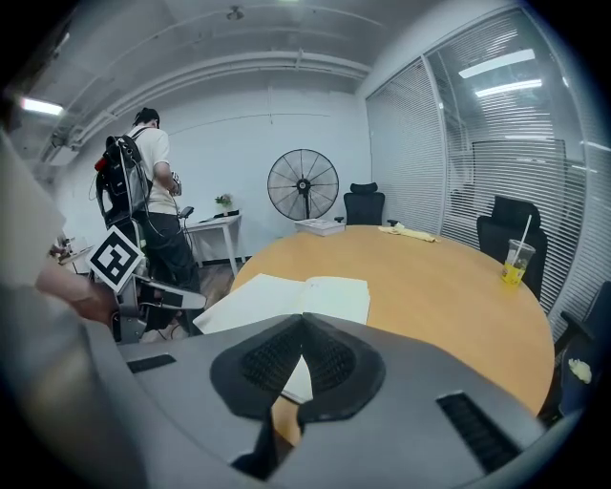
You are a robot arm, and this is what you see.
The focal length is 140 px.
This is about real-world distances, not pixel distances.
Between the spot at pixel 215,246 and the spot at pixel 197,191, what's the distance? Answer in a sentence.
The vector from the spot at pixel 215,246 to the spot at pixel 197,191 has a length of 2.9 ft.
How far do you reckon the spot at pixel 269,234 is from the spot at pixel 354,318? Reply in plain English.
Straight-line distance, the spot at pixel 269,234 to the spot at pixel 354,318: 6.6 ft.
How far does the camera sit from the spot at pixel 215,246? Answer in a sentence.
The camera sees the spot at pixel 215,246 at a depth of 6.7 ft.
